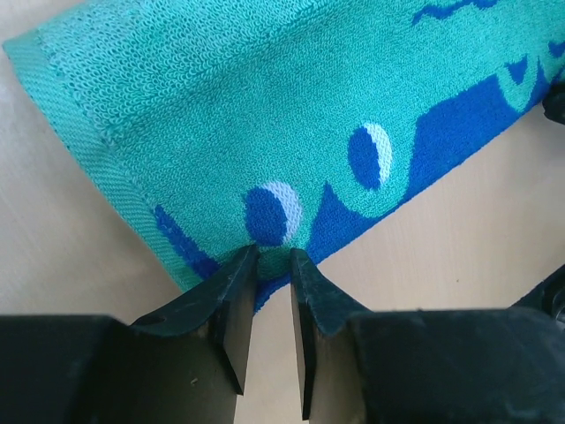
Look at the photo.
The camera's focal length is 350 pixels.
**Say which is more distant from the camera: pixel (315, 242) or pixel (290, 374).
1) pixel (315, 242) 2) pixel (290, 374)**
2)

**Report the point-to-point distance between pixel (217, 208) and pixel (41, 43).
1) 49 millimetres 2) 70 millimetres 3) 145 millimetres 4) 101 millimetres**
2)

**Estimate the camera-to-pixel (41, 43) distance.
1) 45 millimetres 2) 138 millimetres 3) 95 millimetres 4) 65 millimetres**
3)

